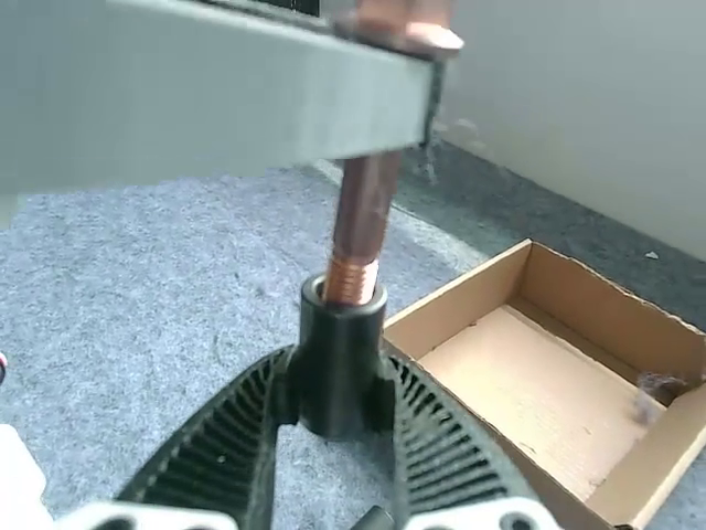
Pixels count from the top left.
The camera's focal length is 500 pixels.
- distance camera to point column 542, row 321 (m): 0.361
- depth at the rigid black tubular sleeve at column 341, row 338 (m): 0.105
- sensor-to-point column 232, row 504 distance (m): 0.078
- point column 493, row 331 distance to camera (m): 0.351
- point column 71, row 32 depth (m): 0.043
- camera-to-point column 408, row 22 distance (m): 0.085
